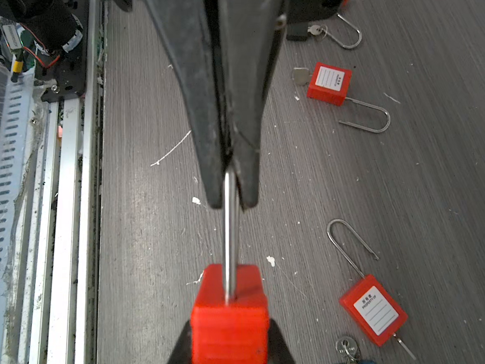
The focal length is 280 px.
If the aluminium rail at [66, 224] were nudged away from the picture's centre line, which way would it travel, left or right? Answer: left
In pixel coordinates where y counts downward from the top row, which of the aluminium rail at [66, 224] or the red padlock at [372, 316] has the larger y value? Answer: the red padlock
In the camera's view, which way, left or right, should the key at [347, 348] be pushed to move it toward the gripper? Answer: left
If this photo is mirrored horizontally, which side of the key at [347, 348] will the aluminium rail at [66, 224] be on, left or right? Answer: right
